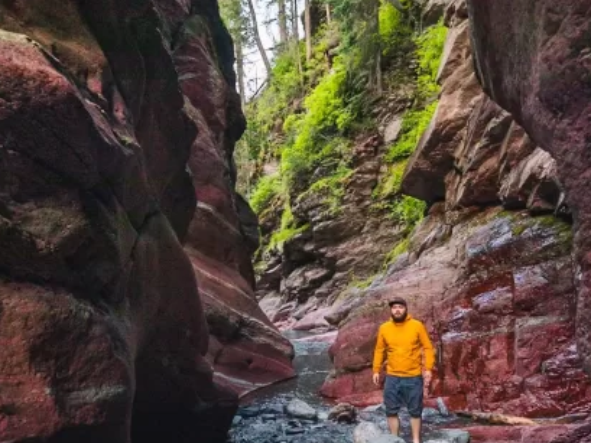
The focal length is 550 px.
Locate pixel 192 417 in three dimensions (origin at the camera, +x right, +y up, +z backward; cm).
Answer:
(-133, -268, -735)

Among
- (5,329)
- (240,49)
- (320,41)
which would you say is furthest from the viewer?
(240,49)

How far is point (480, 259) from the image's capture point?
9.23 metres

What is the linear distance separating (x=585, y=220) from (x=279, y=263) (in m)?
23.0

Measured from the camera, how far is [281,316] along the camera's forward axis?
24.3 meters

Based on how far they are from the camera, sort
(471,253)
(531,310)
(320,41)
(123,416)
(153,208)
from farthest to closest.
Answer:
(320,41) > (471,253) > (531,310) > (153,208) > (123,416)

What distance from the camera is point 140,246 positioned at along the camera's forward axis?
5.67 metres

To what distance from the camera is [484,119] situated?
1125 cm

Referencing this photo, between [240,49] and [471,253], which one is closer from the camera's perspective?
[471,253]

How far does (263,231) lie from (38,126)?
24757 millimetres

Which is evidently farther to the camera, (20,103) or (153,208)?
(153,208)

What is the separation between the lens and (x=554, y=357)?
7.35 meters

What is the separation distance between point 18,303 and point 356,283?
1577cm

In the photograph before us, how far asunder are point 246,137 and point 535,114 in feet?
98.5

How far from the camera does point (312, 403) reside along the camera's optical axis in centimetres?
1041

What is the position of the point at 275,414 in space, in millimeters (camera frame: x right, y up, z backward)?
(-312, -3508, -9608)

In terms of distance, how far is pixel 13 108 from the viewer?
11.9 ft

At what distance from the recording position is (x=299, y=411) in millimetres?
9299

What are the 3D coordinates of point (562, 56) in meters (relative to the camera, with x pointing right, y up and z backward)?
(1.24, 0.74, -2.53)

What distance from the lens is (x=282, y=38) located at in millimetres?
35961

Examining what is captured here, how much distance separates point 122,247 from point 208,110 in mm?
9366

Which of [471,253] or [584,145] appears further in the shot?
[471,253]

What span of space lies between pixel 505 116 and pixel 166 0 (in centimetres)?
626
